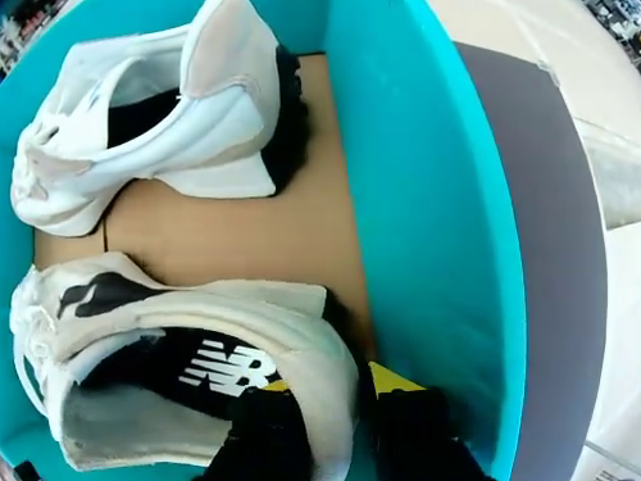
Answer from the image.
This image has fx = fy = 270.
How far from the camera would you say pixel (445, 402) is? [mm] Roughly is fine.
~69 mm

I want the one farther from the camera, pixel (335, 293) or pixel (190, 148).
pixel (335, 293)

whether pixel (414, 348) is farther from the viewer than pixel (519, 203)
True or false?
false

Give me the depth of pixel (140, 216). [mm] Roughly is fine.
~180 mm

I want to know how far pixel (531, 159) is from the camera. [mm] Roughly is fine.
~199 mm

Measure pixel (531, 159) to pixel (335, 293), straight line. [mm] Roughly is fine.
~230 mm

